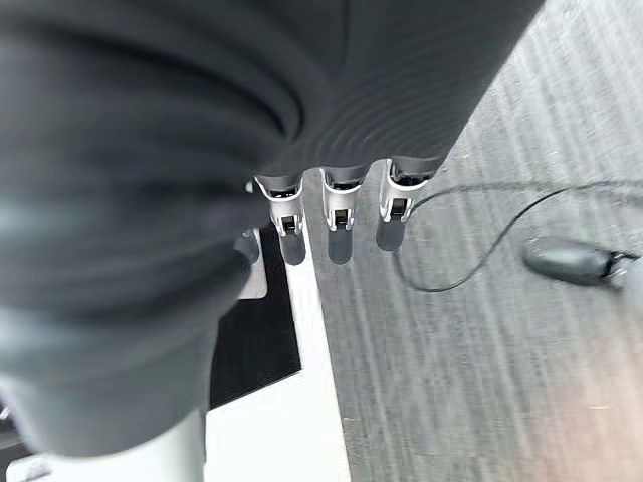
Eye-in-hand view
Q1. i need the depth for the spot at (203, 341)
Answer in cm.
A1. 9.1 cm

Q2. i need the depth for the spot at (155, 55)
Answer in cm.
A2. 4.4 cm

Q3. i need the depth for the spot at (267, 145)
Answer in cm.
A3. 7.0 cm

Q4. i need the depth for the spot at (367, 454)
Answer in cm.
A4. 68.9 cm

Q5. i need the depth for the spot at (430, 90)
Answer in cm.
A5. 7.2 cm

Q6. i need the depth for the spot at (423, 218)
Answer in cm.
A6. 64.4 cm

